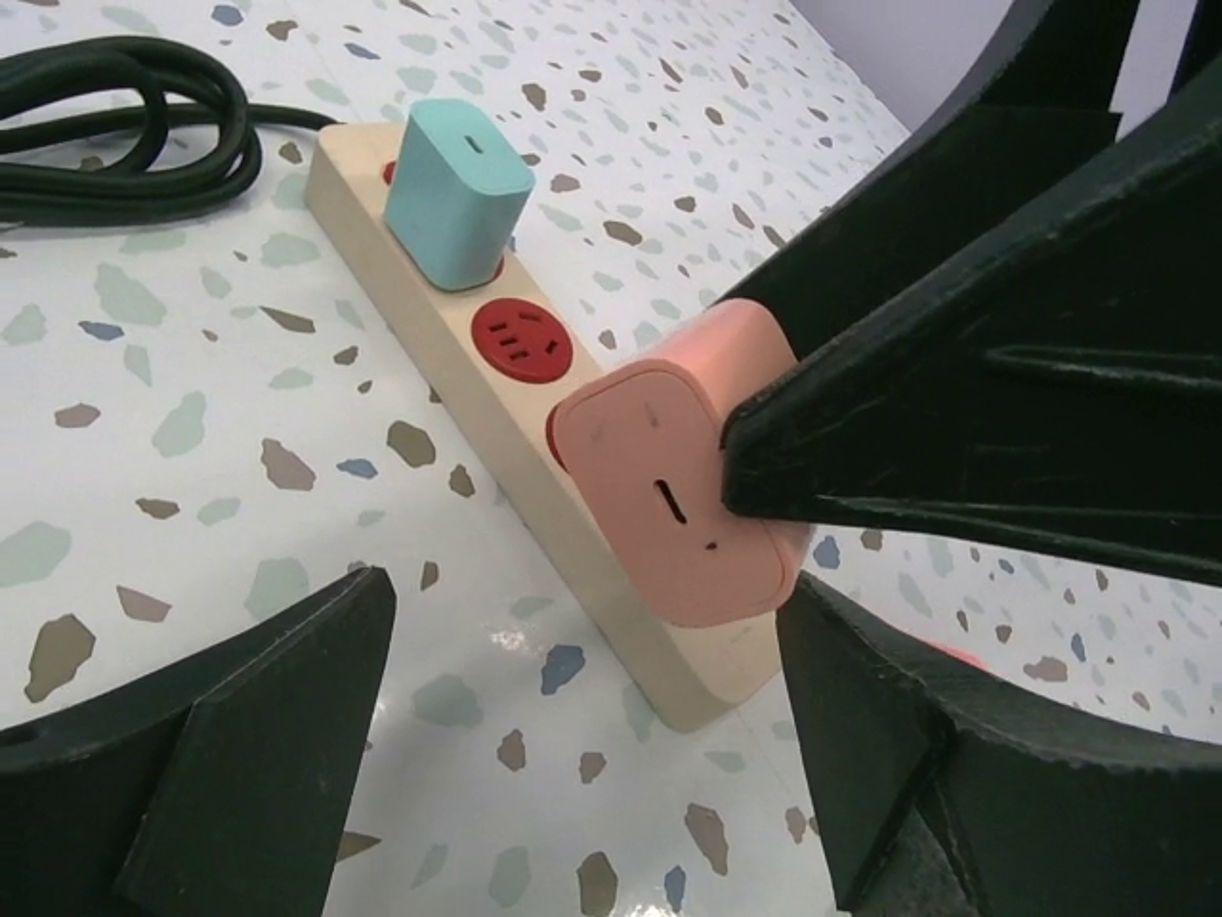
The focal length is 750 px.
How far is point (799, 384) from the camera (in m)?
0.096
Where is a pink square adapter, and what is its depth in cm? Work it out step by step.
Location: (638, 430)
Endpoints: (645, 354), (789, 595)
Span in the image = √((789 - 645)² + (595 - 354)²) = 281 px
Physical span ≈ 4.1 cm
Depth = focal length · physical span / span in the image = 750 · 4.1 / 281 = 10.9 cm
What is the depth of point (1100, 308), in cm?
8.7
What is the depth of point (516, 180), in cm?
23.0
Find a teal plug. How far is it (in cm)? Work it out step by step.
Location: (461, 190)
Endpoints: (436, 286), (481, 112)
Span in the image = √((481 - 436)² + (286 - 112)²) = 180 px
Physical span ≈ 5.7 cm
Depth = focal length · physical span / span in the image = 750 · 5.7 / 180 = 23.8 cm
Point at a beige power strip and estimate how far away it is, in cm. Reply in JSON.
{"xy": [694, 673], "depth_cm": 21.9}
